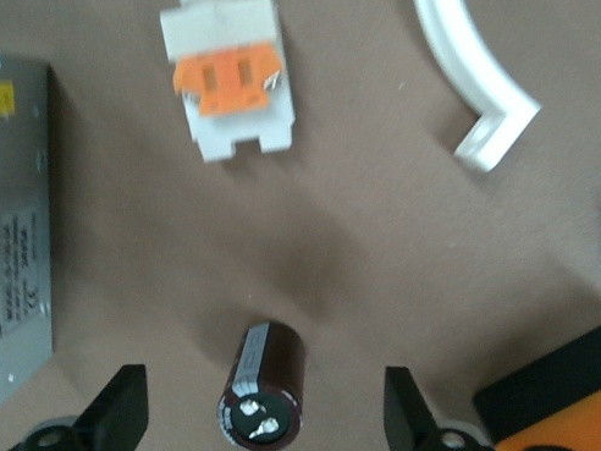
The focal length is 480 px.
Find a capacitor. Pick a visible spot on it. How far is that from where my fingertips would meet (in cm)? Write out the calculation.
Where the fingertips would meet: at (264, 400), depth ≈ 16.4 cm
Capacitor: at (262, 385), depth ≈ 15.9 cm
Ahead = object depth − fingertip depth = 15.9 − 16.4 = -0.5 cm
Right of the fingertips ≈ -0.1 cm
Down from the fingertips ≈ -0.7 cm
Straight-line distance = √(ahead² + right² + down²) = √((-0.5)² + (-0.1)² + (-0.7)²) = 0.9 cm
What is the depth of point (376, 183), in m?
0.185
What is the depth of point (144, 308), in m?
0.203
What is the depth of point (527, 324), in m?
0.196
